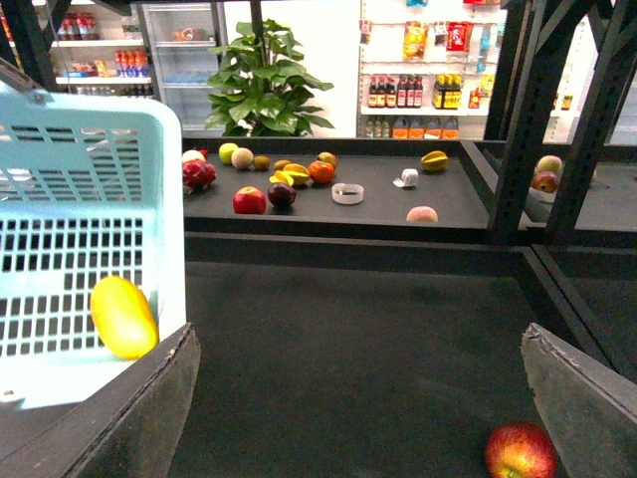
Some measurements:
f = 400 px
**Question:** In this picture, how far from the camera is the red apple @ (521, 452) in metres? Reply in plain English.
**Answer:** Somewhere near 0.462m.

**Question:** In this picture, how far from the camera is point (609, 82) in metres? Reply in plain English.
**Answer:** Somewhere near 0.710m.

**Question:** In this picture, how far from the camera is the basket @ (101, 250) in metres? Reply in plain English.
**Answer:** Somewhere near 0.489m.

